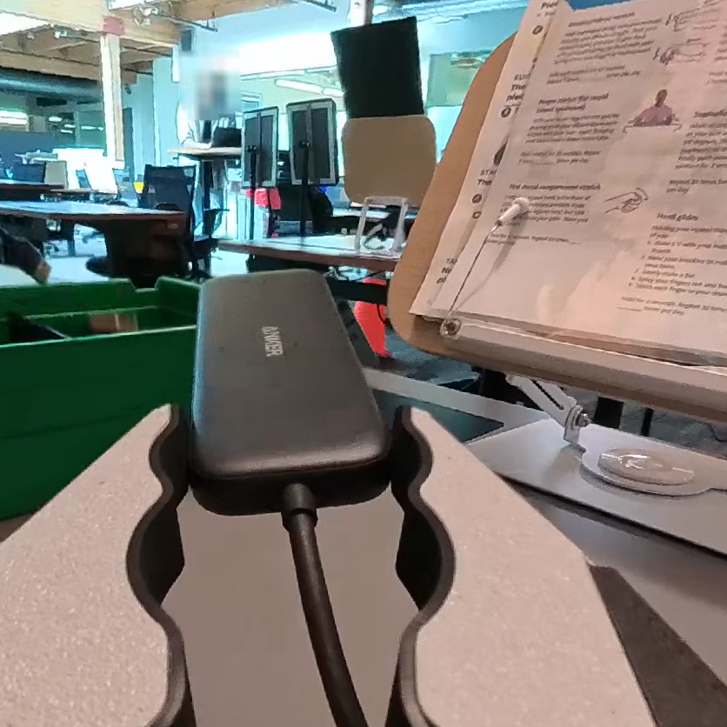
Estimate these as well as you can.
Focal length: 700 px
For the document stand at pixel (657, 381) versus the dark hub at pixel (274, 373), the deeper object is the document stand.
Straight-line distance, the document stand at pixel (657, 381) to the dark hub at pixel (274, 373): 27.6 centimeters.
Seen from the camera, the spot at (726, 201) lies at a depth of 41.5 centimeters.
In this image, the depth of the spot at (372, 64) is roughly 206.9 centimeters.
